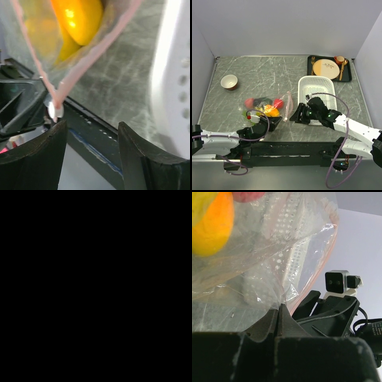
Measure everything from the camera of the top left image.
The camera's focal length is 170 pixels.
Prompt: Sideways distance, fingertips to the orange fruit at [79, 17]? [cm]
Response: Left: 1.7 cm

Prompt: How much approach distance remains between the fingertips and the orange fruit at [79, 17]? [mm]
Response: ~124 mm

